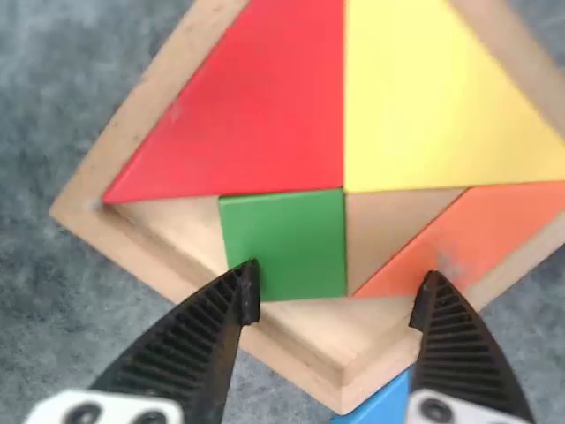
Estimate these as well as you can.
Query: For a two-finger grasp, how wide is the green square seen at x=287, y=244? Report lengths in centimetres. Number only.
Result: 3.8
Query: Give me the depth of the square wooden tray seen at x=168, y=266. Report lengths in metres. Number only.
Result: 0.128
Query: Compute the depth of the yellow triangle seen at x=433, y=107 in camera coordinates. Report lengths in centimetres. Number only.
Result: 11.0
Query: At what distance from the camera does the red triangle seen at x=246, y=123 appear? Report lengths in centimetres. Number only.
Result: 11.2
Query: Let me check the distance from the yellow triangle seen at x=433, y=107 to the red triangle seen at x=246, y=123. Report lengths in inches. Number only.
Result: 2.0
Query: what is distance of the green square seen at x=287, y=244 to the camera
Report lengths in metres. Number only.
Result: 0.128
